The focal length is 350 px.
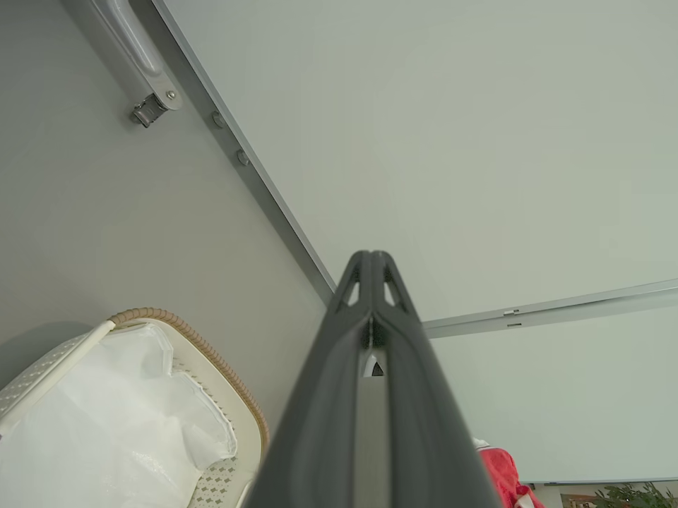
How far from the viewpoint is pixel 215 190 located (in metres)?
0.714

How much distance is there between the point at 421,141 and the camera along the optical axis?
628mm

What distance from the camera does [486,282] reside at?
0.788 m

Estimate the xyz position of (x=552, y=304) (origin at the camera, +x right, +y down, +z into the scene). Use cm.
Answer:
(50.8, 12.1, 78.4)

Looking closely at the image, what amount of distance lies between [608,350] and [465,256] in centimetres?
47.5

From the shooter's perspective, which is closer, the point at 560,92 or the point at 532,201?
the point at 560,92

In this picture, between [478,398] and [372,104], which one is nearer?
[372,104]

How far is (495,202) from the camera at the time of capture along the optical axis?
667 millimetres

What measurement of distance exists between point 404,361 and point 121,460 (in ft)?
1.580

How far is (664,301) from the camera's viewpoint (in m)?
0.710

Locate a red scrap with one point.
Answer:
[504,476]

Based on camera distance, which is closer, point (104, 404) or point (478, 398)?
point (104, 404)

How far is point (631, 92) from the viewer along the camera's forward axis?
49.4 cm

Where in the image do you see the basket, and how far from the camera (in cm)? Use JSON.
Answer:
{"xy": [219, 395], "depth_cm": 47.4}

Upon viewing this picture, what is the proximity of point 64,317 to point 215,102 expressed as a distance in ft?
1.507

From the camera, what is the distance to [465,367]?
98.3 centimetres

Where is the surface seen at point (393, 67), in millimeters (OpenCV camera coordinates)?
(92, -317, 563)

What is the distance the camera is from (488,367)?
96.1cm
